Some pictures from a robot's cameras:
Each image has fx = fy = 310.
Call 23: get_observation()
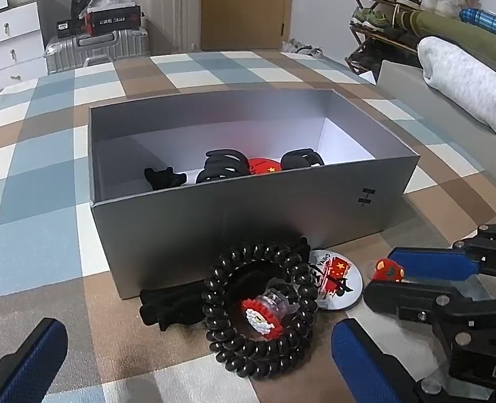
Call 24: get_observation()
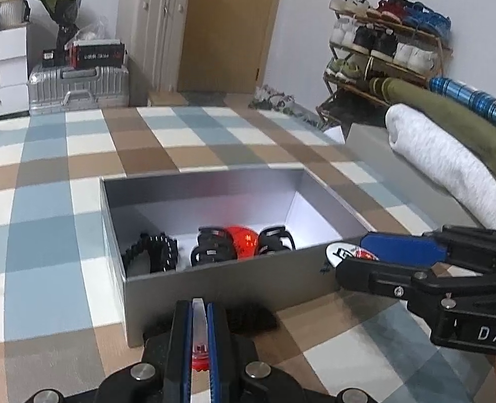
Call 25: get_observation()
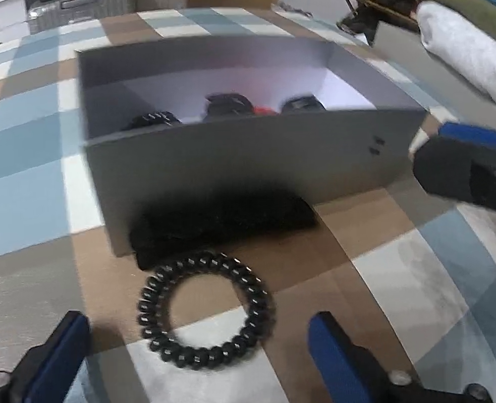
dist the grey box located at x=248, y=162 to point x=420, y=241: 124 millimetres
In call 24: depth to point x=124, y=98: 1311 millimetres
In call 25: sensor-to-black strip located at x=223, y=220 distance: 128 millimetres
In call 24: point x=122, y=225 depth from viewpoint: 222 millimetres
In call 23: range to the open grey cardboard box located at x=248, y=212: 136 millimetres
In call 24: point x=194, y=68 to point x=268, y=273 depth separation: 1889 millimetres
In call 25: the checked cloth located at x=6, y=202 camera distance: 137 millimetres
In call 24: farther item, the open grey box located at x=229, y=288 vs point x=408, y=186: point x=408, y=186
